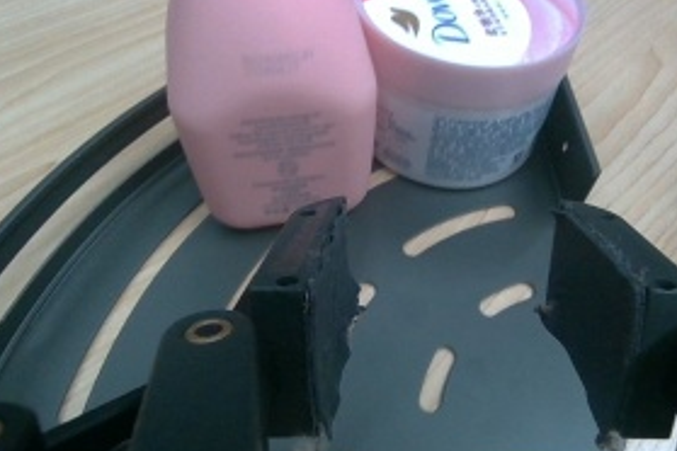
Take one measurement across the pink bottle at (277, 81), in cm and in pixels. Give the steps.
True size ≈ 6.6 cm
Edge pixels: (168, 81), (374, 81)
Size in pixels = 374 - 168 = 206 px
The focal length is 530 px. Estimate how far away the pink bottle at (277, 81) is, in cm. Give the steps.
Depth = focal length × true size / size in pixels = 530 × 6.6 / 206 = 17.0 cm
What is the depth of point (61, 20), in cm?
29.7
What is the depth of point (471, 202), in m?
0.24
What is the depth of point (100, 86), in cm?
26.9
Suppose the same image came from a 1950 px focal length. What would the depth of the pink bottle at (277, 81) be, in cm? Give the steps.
Depth = focal length × true size / size in pixels = 1950 × 6.6 / 206 = 62.5 cm
